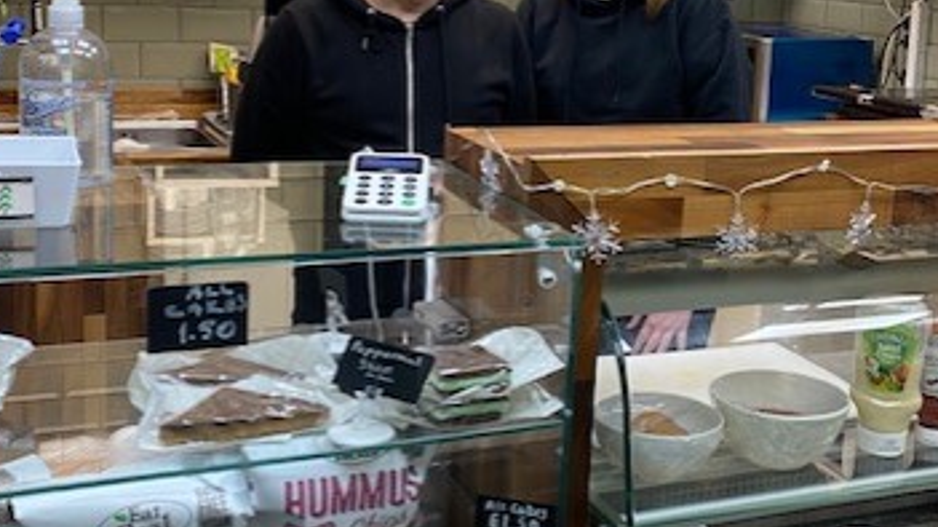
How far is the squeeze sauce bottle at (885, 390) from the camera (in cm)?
151.8
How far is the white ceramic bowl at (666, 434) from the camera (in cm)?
139.1
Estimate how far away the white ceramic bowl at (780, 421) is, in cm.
146.6
